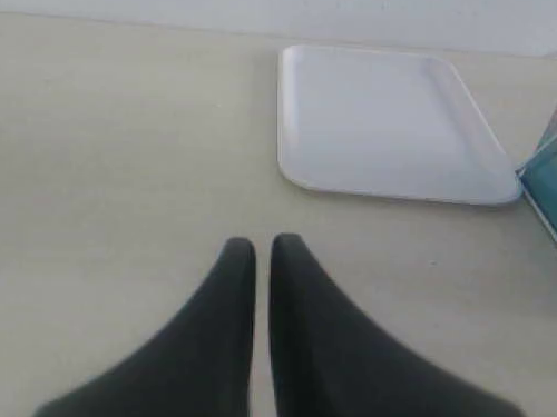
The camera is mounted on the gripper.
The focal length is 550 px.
[request] which way to nudge the arm for the tray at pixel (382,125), left or right
Answer in a sentence.
[reply] The tray lies to the gripper's right.
[request] How far must the jaws travel forward to reach the level of the tray? Answer in a sentence.
[reply] Measured along the approach axis, the fingertips are short of the tray by 392mm.
